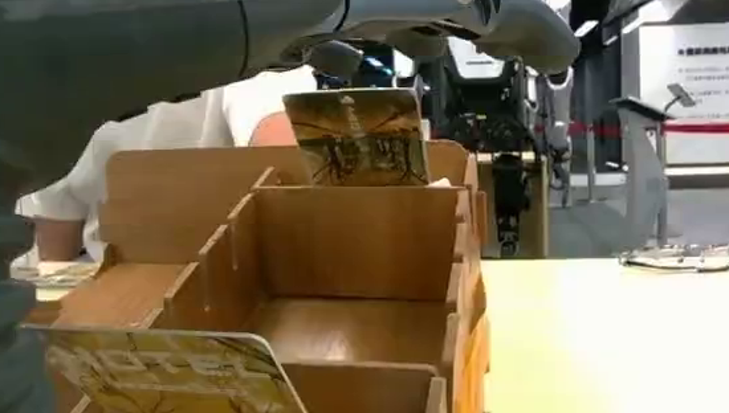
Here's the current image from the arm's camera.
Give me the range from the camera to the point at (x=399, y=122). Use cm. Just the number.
23.9
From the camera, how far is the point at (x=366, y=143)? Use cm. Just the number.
25.0
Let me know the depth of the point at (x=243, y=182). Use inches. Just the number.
12.1
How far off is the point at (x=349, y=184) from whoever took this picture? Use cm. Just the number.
26.9
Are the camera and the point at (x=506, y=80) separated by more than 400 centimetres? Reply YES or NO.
NO
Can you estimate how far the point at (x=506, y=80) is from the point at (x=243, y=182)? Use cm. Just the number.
198.4
